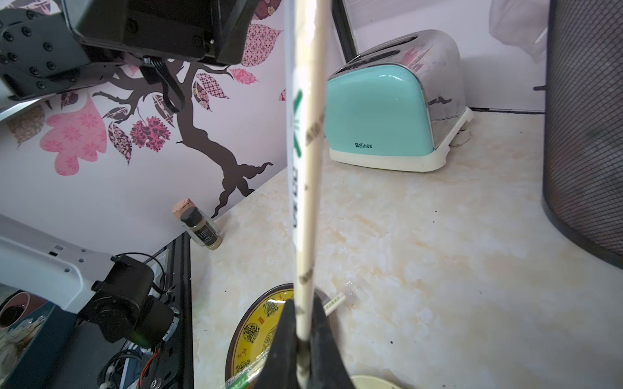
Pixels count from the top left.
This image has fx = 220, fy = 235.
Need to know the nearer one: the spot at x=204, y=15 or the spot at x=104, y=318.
the spot at x=204, y=15

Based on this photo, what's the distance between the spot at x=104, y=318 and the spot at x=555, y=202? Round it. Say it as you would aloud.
fifty-eight centimetres

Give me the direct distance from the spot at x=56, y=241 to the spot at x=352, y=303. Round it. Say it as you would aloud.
forty-one centimetres

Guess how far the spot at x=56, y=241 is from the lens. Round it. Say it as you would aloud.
thirty centimetres

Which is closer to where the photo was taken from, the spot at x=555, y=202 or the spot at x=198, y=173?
the spot at x=555, y=202

